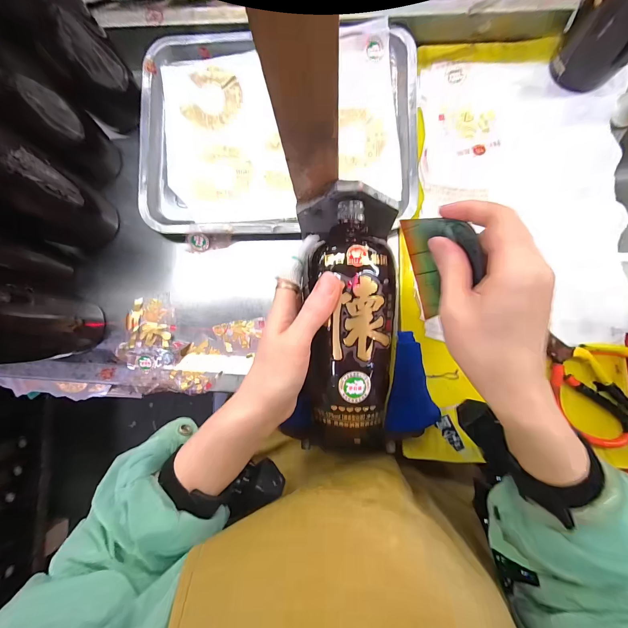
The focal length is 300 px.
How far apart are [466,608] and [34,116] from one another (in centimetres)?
56.3

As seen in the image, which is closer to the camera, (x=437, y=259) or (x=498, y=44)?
(x=437, y=259)

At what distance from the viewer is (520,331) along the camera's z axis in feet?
0.62

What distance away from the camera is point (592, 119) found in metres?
0.36

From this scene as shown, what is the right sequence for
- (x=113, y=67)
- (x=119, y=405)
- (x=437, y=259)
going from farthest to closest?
(x=119, y=405) > (x=113, y=67) > (x=437, y=259)

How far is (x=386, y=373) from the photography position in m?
0.27

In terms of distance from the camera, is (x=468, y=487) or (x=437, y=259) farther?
(x=468, y=487)

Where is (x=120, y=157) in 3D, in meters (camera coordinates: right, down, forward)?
(-0.271, -0.219, 0.415)

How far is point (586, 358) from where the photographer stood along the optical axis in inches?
12.72

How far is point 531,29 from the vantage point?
0.36m

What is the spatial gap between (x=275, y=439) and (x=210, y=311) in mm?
188

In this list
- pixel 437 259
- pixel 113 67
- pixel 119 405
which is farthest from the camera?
pixel 119 405

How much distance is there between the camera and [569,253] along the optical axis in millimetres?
344

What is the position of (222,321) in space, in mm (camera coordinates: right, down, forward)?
(-116, 9, 376)

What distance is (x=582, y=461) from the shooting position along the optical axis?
211 mm

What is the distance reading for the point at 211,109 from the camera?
1.305 feet

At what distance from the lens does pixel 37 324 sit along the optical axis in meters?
0.35

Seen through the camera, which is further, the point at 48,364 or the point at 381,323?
the point at 48,364

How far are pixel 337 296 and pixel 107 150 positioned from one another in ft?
1.31

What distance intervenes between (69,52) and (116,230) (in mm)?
191

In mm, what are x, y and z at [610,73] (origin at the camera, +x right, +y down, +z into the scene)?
(343, -278, 343)

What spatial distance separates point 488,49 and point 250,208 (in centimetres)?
37.0

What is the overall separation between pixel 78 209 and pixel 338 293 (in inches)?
14.20
